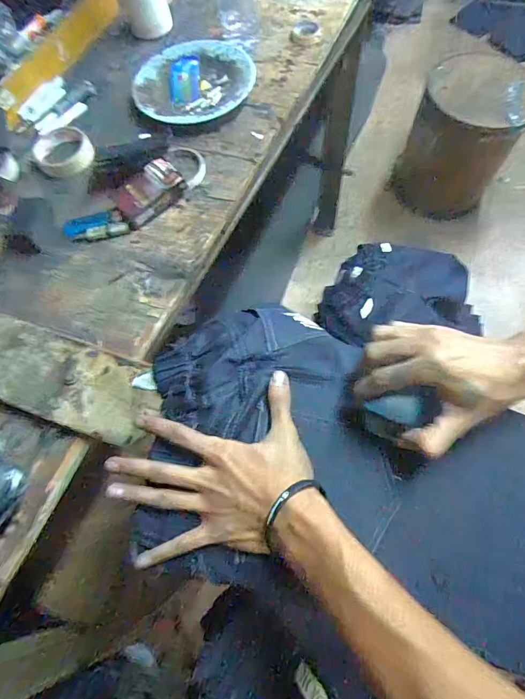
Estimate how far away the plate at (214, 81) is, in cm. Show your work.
Edges: (131, 95), (256, 70)
Actual size: about 20.8 cm
Apparent size = sqrt((256 - 131)^2 + (95 - 70)^2) = 127 px
Focal length: about 410 px
Distance from the camera = focal length * actual size / apparent size = 410 * 20.8 / 127 = 67.1 cm
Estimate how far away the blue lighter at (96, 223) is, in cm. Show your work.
Edges: (63, 232), (118, 215)
Actual size: about 8.1 cm
Apparent size = sqrt((118 - 63)^2 + (232 - 215)^2) = 58 px
Distance from the camera = focal length * actual size / apparent size = 410 * 8.1 / 58 = 57.3 cm
